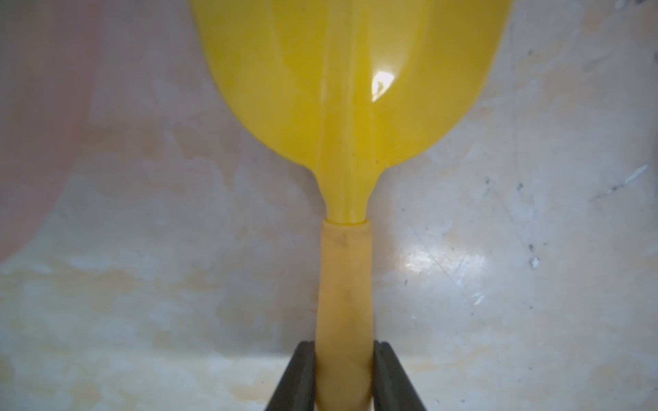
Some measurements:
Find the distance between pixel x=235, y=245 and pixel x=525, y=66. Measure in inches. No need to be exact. About 4 in.
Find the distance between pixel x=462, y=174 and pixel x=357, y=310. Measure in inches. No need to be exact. About 2 in.
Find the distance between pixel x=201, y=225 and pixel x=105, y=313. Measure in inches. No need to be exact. About 2 in.
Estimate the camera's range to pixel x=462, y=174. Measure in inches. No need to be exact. About 3 in.
